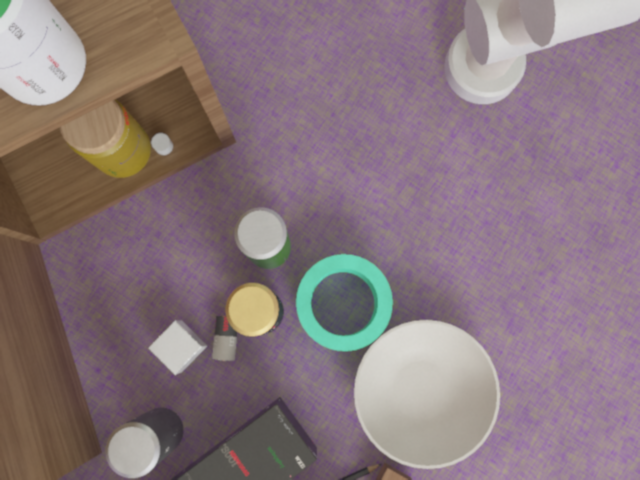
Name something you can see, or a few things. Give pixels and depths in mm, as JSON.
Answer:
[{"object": "cap", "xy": [162, 144], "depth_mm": 818}, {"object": "bowl", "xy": [427, 394], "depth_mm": 816}]

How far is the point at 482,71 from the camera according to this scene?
0.81m

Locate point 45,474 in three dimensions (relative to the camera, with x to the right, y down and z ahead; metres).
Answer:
(-0.254, 0.217, 0.645)

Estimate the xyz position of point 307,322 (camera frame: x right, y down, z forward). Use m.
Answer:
(-0.014, 0.092, 0.782)

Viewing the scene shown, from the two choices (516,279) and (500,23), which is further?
(516,279)

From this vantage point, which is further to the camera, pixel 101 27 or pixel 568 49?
pixel 568 49

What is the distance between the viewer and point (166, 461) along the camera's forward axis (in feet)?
2.65

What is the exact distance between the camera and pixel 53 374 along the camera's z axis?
2.441 ft

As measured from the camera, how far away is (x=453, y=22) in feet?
2.87

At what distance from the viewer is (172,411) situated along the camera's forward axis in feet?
2.65

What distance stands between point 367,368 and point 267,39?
421 mm

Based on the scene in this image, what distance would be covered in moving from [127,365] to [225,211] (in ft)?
0.71

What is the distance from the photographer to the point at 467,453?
76.7cm

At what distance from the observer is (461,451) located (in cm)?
77.5

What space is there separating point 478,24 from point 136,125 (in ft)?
1.25

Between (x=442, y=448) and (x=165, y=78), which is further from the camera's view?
(x=165, y=78)

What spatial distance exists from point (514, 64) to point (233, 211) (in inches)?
14.94

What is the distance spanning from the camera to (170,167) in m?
0.83
